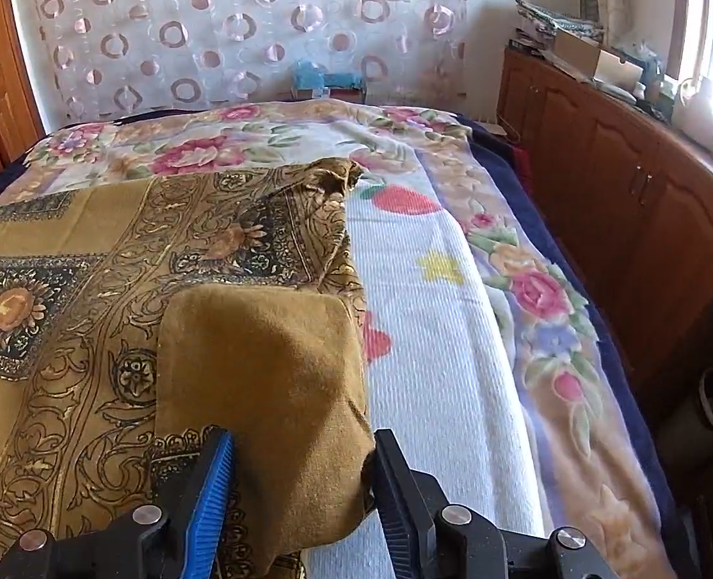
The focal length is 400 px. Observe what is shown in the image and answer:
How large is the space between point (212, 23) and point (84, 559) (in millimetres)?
1997

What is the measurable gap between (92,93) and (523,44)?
2.115 metres

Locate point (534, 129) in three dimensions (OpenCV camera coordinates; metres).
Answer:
(0.767, -0.692, 1.463)

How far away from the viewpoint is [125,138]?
1.074 metres

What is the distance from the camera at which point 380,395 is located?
0.214 m

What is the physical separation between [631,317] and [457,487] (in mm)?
1073

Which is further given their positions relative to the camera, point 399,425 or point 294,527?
point 399,425

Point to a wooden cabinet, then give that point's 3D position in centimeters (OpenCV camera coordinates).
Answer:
(624, 194), at (80.9, -30.8, 96.4)

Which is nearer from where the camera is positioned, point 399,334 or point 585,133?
point 399,334

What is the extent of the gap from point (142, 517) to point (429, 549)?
5.9cm

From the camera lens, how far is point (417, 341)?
246 mm

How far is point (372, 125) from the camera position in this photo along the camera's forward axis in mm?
1114

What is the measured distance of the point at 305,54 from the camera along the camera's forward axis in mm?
1619

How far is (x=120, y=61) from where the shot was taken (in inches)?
57.98

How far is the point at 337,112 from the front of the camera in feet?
3.862

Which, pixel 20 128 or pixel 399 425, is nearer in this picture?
pixel 399 425

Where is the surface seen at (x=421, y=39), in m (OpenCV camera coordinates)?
(0.338, -1.172, 1.567)

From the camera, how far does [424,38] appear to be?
1.560m

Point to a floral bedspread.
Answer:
[527,290]
